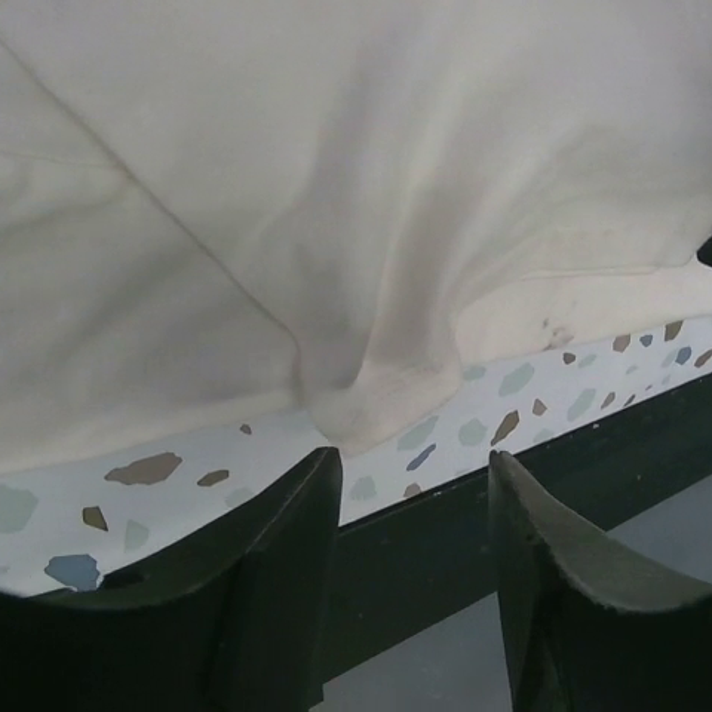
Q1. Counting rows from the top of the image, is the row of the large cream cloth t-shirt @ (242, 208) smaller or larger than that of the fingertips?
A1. Smaller

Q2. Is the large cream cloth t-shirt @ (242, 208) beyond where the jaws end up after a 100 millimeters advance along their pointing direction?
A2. No

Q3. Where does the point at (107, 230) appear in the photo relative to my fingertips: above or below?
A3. Above

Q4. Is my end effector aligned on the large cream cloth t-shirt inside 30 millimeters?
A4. No

